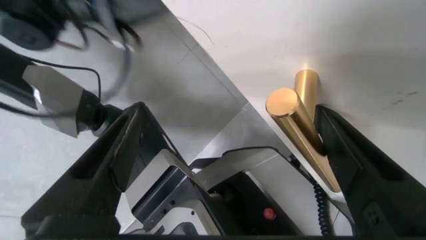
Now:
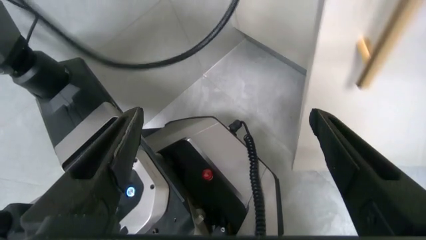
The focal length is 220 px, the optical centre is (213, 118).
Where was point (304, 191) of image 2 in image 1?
out of view
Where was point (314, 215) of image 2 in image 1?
out of view
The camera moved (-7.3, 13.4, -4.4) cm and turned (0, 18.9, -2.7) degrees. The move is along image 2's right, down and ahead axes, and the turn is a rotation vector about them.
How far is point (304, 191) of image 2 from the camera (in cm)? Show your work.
Same point in image 1: out of view, so can't triangulate
Depth ≈ 68.3 cm
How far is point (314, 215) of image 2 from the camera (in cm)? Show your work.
Same point in image 1: out of view, so can't triangulate
Depth ≈ 65.1 cm
